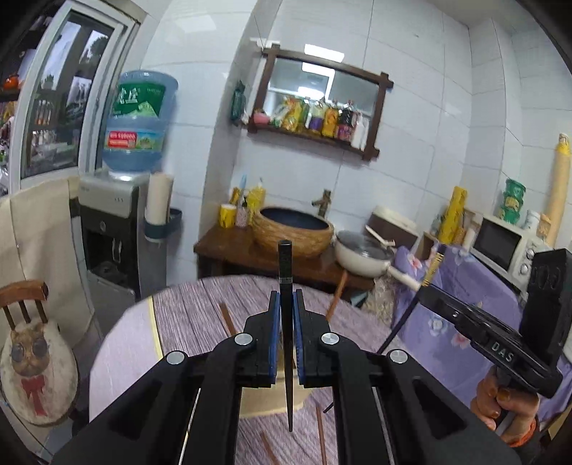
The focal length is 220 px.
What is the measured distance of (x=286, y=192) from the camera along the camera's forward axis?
124.7 centimetres

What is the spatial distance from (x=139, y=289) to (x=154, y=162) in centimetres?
50.4

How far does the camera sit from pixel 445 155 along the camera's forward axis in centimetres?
112.7

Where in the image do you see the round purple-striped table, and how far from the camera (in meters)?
(199, 308), 0.518 meters

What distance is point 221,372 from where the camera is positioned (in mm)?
60

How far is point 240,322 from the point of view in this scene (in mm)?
513

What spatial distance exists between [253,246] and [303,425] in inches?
30.70

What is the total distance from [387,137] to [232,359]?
136.9 cm

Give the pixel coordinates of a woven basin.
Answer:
(294, 228)

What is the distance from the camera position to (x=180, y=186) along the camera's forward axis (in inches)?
33.38

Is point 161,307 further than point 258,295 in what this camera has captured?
No

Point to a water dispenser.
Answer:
(108, 232)

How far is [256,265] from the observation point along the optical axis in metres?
0.87

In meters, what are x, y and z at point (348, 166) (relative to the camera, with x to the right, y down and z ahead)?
(0.354, -0.379, 1.193)

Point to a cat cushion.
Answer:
[33, 365]

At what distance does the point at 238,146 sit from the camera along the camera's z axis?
1.17 meters

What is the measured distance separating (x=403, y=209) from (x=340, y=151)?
544mm

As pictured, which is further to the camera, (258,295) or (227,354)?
(258,295)

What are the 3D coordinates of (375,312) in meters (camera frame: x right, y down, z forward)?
(0.410, 0.364, 0.904)

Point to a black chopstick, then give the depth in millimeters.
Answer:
(285,271), 114 millimeters

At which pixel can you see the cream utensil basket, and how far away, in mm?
(263, 401), 266 mm

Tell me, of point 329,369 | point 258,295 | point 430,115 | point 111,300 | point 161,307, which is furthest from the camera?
point 430,115

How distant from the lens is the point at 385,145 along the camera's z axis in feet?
3.75
